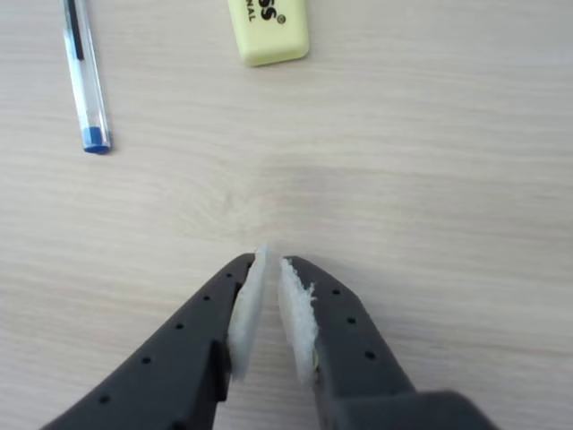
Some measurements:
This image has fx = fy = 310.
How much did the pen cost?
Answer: The photo doesn't show what the pen cost, so I can't tell.
Give me the range from the camera to point column 32, row 400. (in mm) Digits only.
Answer: 138
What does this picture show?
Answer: It shows a dark gripper with pale tips over a light wood-grain surface, with a pen and a pale yellow item lying near the top.
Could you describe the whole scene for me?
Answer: A pale wood-grain surface fills the view, with a clear pen with a blue end at the upper left and a pale yellow item with dark lettering at the top edge. At the bottom, a dark gripper with whitish tips reaches into the picture. The rest of the surface is empty.
How far off is point column 409, row 90 from whoever took this picture (mm)? Digits only.
Answer: 130
